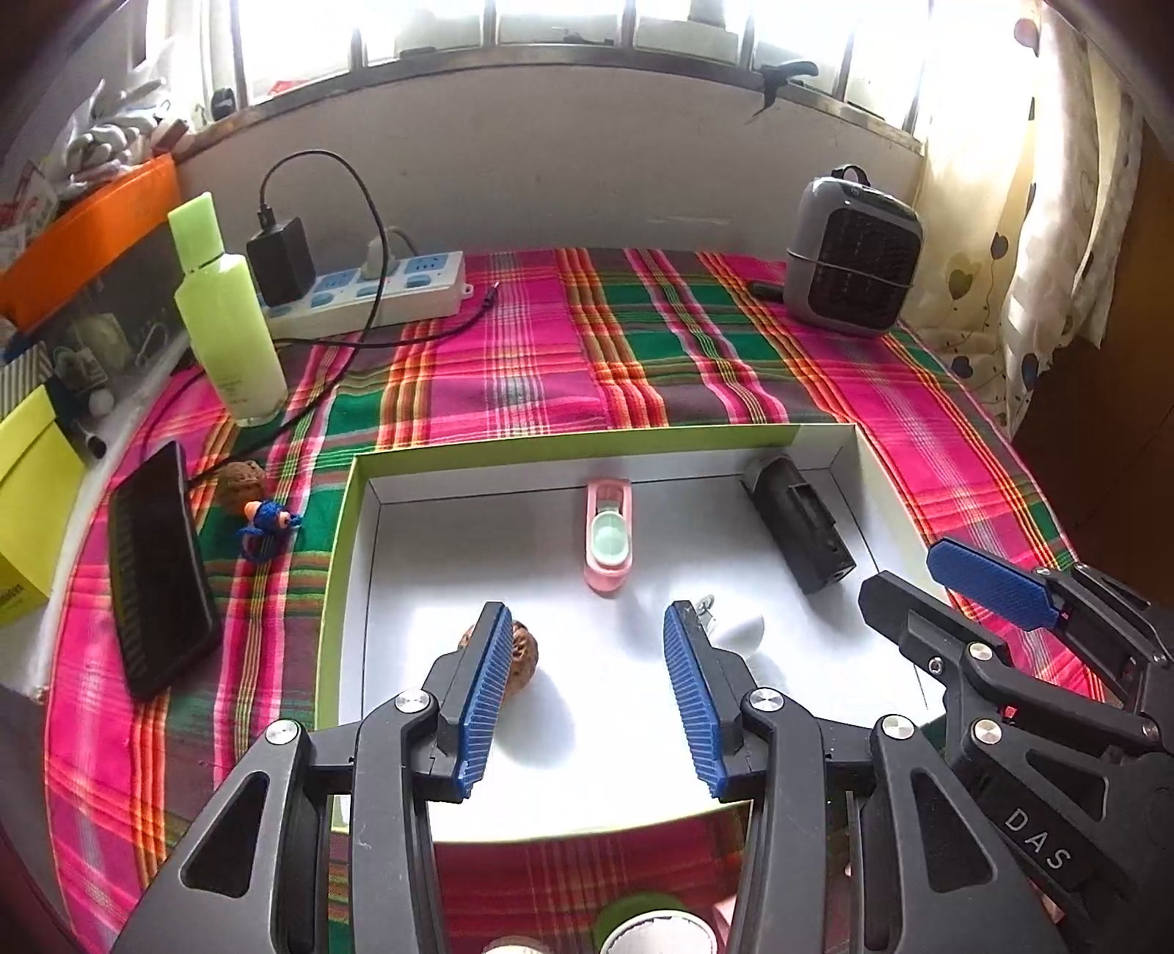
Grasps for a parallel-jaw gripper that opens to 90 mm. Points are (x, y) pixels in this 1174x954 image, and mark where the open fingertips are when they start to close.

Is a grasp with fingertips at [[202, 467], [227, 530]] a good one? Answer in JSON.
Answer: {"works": false, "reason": "slips"}

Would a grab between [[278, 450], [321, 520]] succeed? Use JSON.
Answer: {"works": false, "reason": "misses"}

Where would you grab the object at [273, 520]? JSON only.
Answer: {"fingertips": [[250, 571], [277, 458]]}

